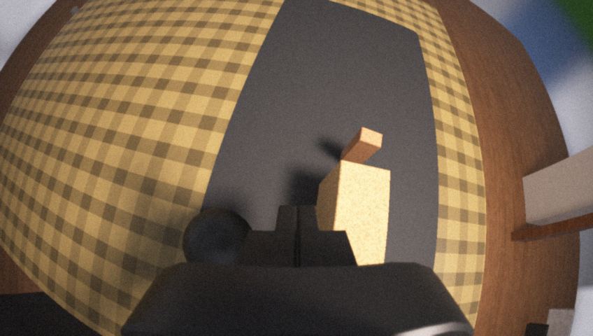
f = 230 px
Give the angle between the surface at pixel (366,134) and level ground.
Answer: 0 deg.
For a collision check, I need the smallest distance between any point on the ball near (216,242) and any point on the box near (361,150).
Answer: 119 millimetres.
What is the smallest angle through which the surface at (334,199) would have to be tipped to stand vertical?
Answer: 1 deg.
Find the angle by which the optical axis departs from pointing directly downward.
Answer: 20 deg.
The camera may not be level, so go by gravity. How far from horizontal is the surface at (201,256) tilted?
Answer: 22 deg.
